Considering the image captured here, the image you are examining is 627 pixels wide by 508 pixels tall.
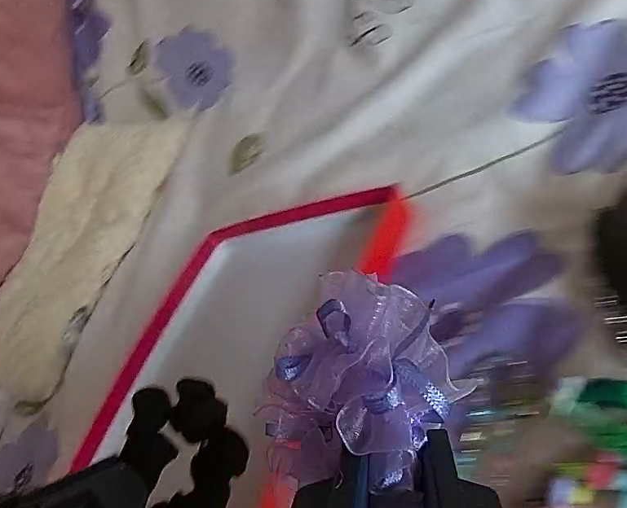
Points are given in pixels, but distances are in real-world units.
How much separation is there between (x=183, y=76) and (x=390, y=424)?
71.2cm

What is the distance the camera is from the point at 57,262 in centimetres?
63.4

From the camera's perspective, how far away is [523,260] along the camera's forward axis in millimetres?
283

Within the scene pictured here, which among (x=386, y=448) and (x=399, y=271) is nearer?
(x=386, y=448)

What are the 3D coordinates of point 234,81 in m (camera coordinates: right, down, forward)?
(-0.114, -0.241, 0.667)

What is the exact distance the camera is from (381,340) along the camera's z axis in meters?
0.116

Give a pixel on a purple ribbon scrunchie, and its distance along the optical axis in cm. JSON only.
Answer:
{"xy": [359, 370], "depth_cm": 11.4}

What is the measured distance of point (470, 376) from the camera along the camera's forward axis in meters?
0.248

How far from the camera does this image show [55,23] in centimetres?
70.5

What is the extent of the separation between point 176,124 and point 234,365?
0.485 metres

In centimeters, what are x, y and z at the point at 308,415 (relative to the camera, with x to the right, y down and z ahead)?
(-0.2, 3.8, 11.5)

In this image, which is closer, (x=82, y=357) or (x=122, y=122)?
(x=82, y=357)

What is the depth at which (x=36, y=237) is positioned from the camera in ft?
2.397

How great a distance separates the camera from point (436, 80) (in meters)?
0.428

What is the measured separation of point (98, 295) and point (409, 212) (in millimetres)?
428

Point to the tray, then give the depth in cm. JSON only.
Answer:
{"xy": [290, 227], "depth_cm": 43.6}

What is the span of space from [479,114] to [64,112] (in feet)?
2.329

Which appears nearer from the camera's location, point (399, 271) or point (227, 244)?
point (399, 271)

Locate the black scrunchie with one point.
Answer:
(188, 471)

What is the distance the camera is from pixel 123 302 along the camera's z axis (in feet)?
1.813
